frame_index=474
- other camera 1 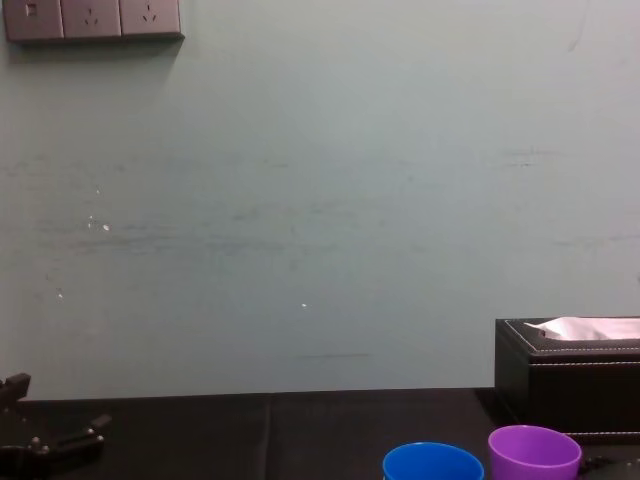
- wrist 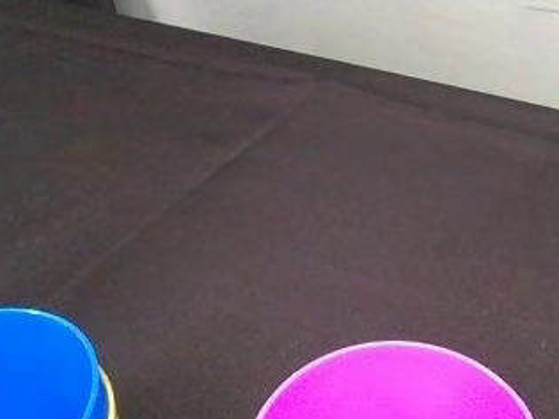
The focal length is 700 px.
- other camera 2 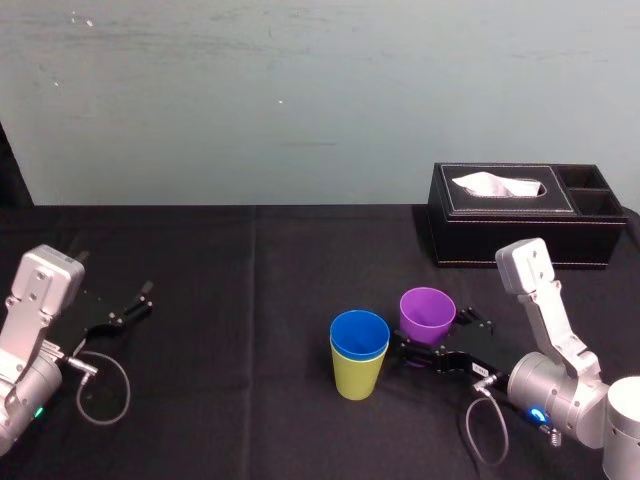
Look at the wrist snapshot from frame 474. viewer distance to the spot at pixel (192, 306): 12.3 in
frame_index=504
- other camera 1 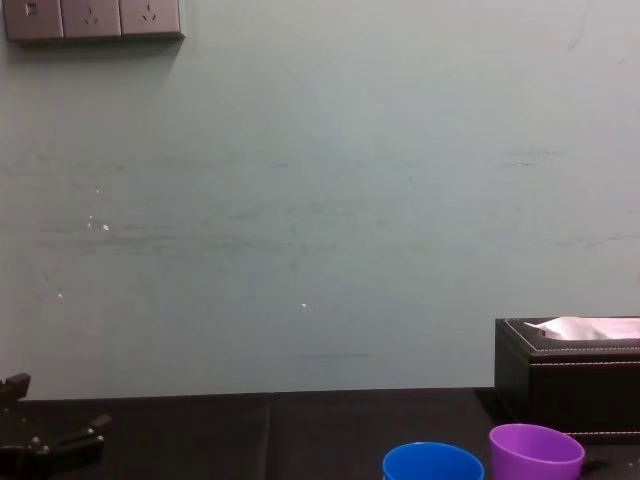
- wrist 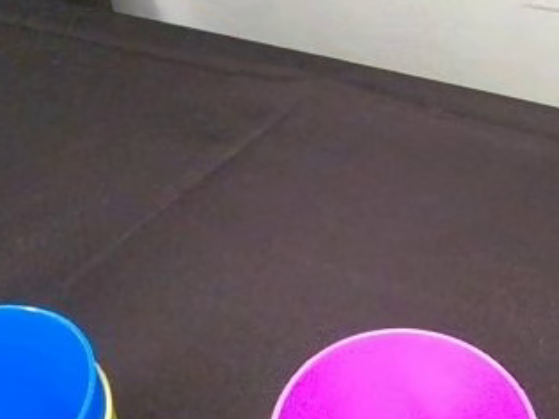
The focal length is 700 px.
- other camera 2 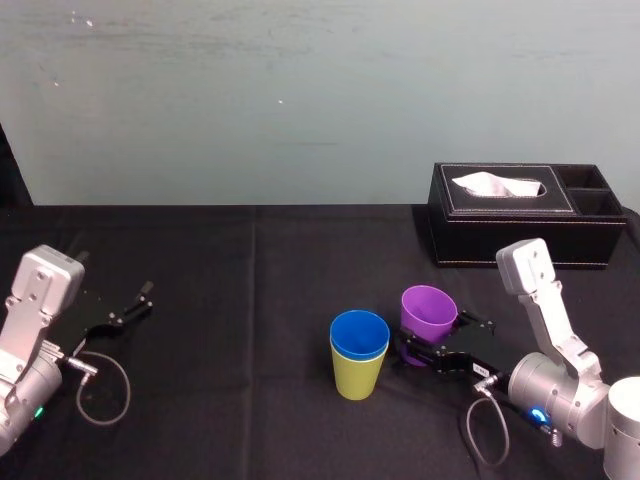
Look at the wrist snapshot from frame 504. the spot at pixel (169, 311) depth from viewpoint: 12.2 in
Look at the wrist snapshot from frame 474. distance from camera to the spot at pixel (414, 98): 17.3 in
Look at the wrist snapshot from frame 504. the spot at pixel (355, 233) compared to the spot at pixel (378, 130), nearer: the spot at pixel (355, 233)
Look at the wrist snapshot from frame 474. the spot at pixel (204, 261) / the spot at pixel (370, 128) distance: 5.5 in
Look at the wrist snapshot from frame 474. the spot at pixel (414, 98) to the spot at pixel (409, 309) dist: 7.4 in
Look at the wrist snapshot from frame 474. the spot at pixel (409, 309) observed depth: 11.5 in
